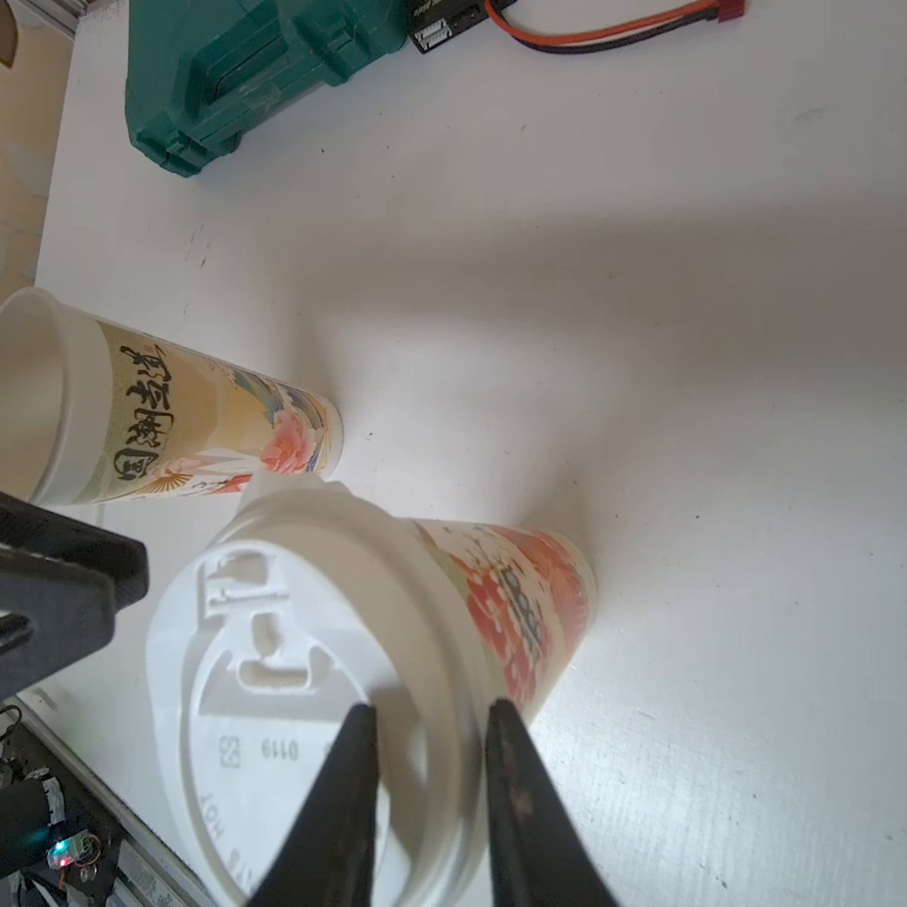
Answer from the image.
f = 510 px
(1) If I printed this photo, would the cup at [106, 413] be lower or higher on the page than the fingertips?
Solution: higher
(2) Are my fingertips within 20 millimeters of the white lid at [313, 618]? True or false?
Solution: false
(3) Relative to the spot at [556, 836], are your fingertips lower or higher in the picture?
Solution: higher
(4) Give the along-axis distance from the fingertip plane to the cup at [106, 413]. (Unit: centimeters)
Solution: 12.0 centimeters
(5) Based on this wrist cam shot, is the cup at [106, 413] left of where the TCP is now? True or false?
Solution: true
